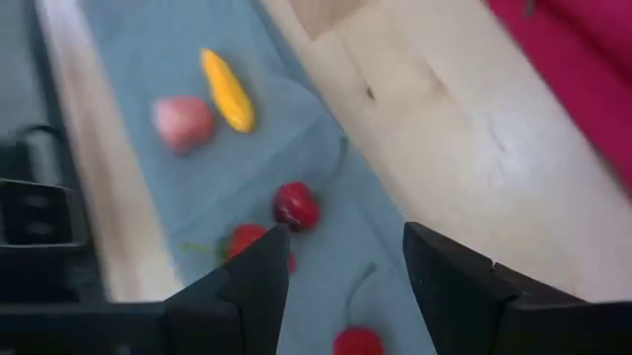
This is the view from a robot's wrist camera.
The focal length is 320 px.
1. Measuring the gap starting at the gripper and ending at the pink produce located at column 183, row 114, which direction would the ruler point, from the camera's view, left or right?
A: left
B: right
A
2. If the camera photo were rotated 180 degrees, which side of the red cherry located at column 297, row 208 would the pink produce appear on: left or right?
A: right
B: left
A
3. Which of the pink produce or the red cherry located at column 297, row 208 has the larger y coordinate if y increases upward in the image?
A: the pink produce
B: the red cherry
A
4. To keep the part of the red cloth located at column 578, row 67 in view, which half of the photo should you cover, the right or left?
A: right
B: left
B
